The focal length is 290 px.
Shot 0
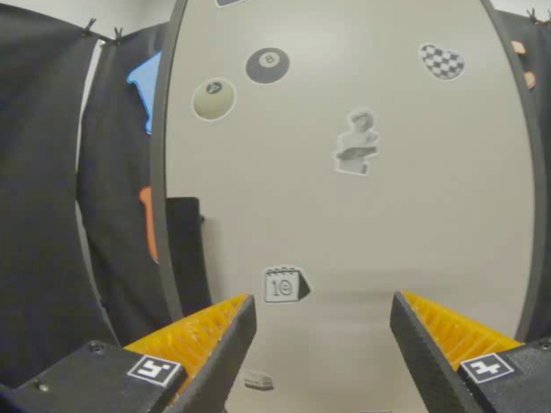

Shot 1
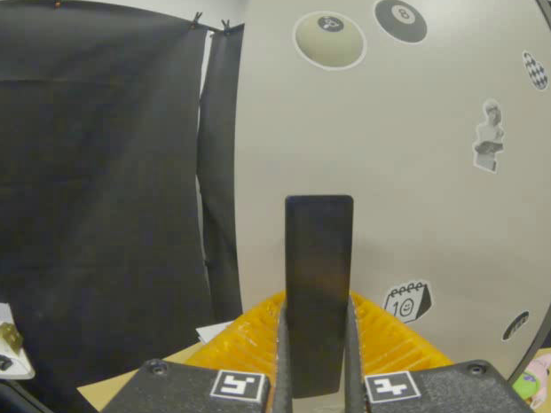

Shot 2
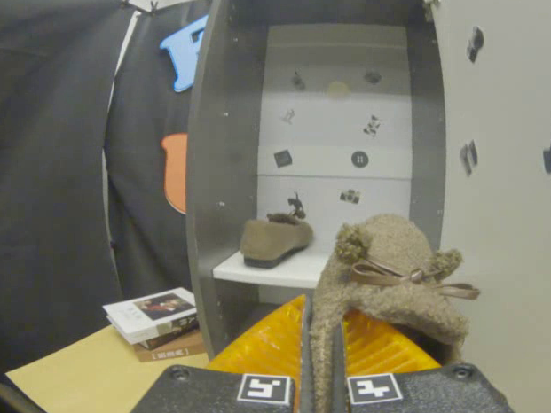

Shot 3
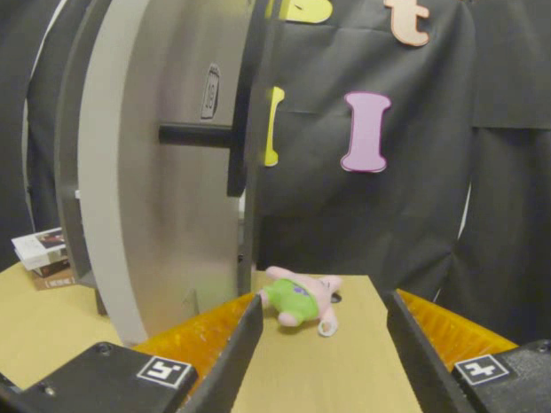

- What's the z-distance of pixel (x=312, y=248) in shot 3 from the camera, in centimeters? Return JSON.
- {"result_cm": 110.3}
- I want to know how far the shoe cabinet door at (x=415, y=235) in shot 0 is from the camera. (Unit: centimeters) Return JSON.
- {"result_cm": 23.4}
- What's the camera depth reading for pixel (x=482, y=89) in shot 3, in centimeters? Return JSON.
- {"result_cm": 76.8}
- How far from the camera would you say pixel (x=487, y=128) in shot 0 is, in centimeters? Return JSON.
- {"result_cm": 21.3}
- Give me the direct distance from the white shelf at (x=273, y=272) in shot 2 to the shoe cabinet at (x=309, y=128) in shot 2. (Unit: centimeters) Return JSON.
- {"result_cm": 38.1}
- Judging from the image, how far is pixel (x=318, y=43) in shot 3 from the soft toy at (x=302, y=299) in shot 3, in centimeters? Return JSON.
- {"result_cm": 92.3}
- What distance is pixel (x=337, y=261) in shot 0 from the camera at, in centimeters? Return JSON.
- {"result_cm": 24.8}
